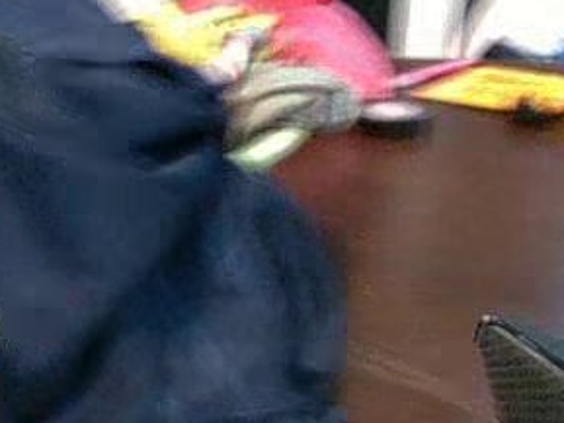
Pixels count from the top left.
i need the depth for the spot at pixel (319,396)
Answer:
Around 33.6cm.
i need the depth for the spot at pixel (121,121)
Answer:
Around 29.4cm.
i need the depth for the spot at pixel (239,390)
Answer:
Around 29.9cm.
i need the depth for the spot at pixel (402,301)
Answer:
Around 43.8cm.
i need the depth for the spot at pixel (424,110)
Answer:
Around 69.5cm.
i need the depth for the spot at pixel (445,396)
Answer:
Around 36.7cm.
